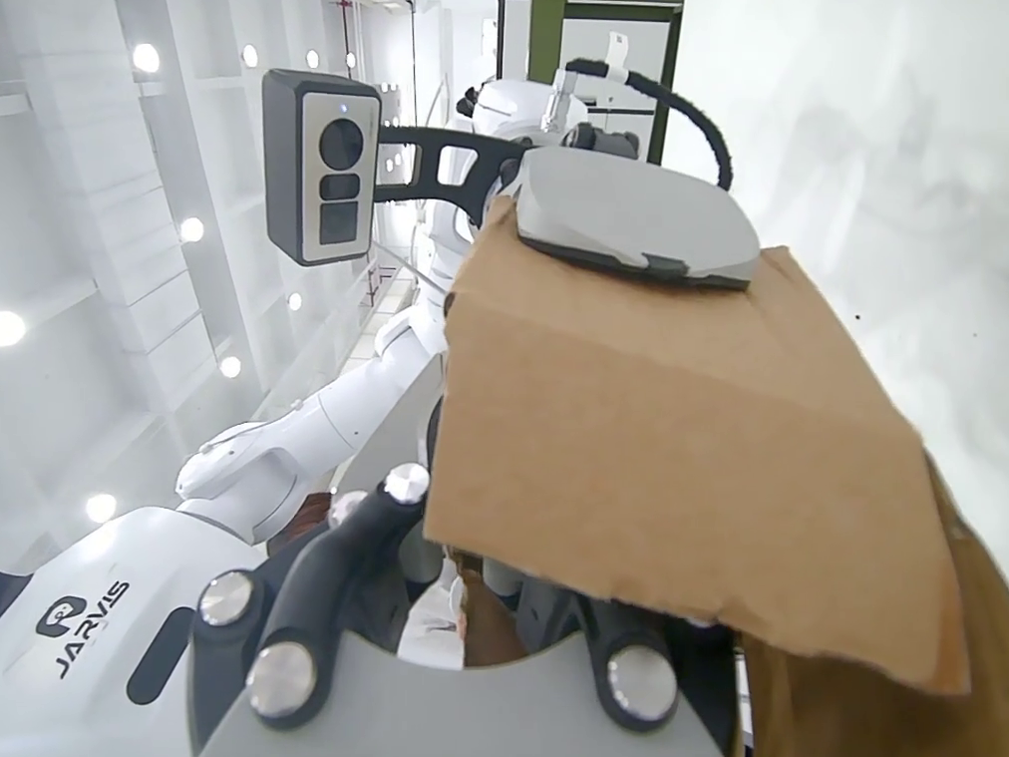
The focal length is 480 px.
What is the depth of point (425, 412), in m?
0.106
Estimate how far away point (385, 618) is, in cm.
7.8
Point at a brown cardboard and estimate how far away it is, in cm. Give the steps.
Position in the image: (686, 453)
Endpoints: (448, 358), (931, 490)
Span in pixels = sqrt((931 - 448)**2 + (490 - 358)**2) = 501 px
Physical span ~ 7.4 cm
Distance = focal length * physical span / span in pixels = 480 * 7.4 / 501 = 7.1 cm
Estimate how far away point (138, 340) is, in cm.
372.7
